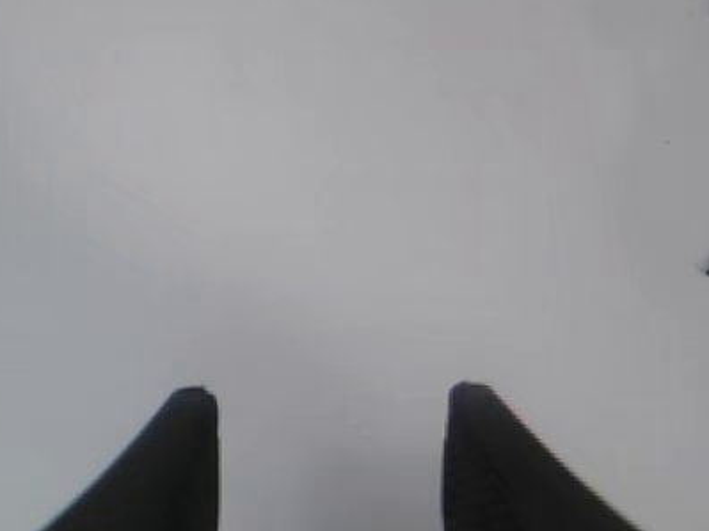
- How far from the camera would you say point [699, 444] is, in m? A rough figure will do.
- 0.40m.
- Let me check the distance from point [134, 400] to point [25, 208]. Answer in m. A rough figure will do.
- 0.09m.
- From where this photo was taken, how far away is point [523, 530], in m? A rough figure will do.
- 0.09m.
- Depth estimate for point [230, 166], please. Answer in m. A rough figure will do.
- 0.38m.
- Tell me if point [244, 482] is nearer to the camera than 0.86m.
- Yes.
- Checking: how far is point [25, 208] from my camera right now, in m? A rough figure will do.
- 0.37m.
- Please tell me the depth of point [134, 400] as seen from the camera. Answer in m. A rough figure will do.
- 0.38m.
